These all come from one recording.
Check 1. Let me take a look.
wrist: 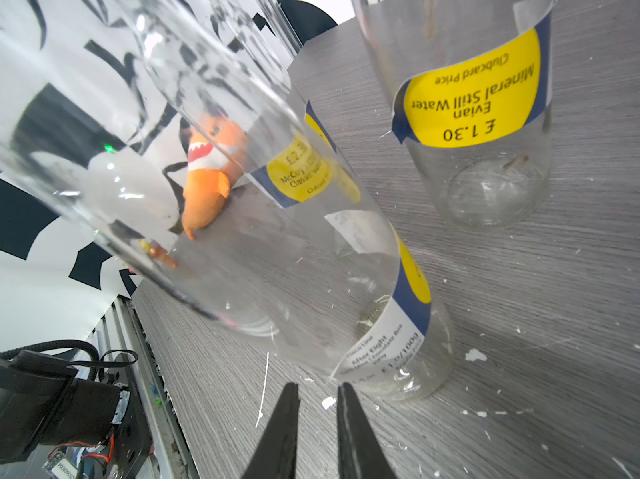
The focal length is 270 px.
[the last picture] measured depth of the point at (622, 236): 142 mm.
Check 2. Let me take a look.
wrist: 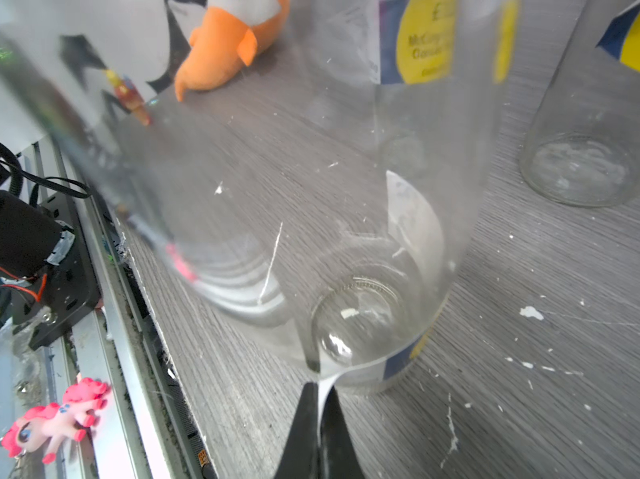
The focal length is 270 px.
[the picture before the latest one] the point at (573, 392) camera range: 125 mm.
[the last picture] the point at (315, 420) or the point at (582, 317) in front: The point at (315, 420).
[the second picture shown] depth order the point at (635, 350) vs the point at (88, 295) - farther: The point at (88, 295).
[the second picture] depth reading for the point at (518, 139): 214 mm.
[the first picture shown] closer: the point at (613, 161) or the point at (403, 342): The point at (403, 342).
